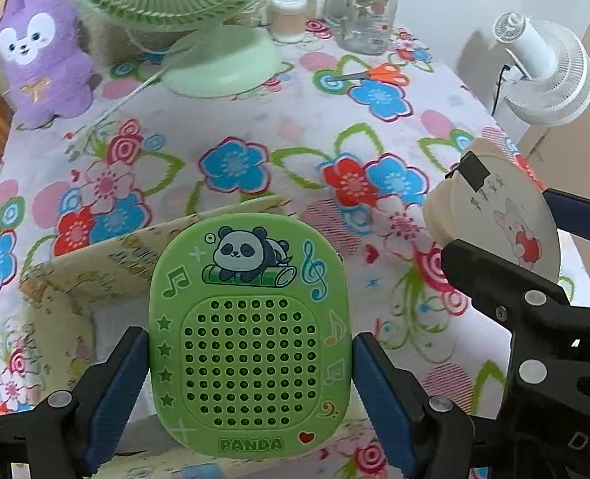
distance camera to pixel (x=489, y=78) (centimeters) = 83.2
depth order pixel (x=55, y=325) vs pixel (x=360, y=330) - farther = pixel (x=360, y=330)
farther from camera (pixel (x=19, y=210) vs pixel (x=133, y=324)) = pixel (x=19, y=210)
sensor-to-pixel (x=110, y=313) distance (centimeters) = 25.4
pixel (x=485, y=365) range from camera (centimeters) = 26.6
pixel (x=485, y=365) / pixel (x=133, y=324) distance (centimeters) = 32.5
